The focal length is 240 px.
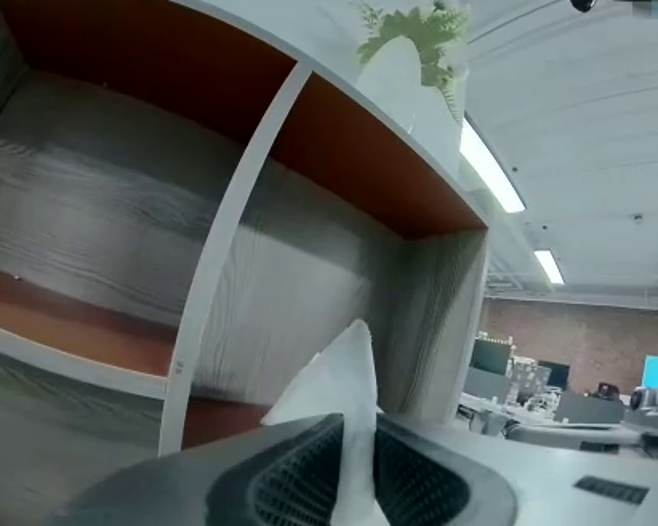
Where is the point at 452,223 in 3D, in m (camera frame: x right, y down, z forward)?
(0.146, -0.051, 0.270)

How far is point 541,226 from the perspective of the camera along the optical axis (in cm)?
229.0

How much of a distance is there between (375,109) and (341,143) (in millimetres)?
47

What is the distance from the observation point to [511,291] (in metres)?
3.955

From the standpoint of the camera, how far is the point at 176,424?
93mm

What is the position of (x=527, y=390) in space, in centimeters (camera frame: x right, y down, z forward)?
(171.5, 106.2, 150.1)

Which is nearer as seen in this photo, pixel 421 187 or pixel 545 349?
pixel 421 187

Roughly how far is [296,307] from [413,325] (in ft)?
0.499

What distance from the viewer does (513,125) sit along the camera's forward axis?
1434mm

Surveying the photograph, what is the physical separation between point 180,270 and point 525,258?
413.4 cm

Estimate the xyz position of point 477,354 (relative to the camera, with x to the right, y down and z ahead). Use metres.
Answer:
(1.387, 0.824, 1.893)

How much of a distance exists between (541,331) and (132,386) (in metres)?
5.192

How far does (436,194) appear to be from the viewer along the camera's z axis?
0.761 feet

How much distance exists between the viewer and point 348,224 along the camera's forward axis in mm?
306

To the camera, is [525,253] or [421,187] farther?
[525,253]

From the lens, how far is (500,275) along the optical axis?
12.139 ft

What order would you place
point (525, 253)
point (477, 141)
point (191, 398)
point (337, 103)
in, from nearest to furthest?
point (337, 103)
point (191, 398)
point (477, 141)
point (525, 253)

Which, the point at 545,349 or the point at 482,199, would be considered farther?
the point at 545,349

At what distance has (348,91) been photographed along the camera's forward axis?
0.158m

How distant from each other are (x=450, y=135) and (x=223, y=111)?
1.420 feet

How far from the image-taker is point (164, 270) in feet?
0.669

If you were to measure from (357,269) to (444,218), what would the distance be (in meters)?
0.124

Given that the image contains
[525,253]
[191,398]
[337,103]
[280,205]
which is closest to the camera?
[337,103]
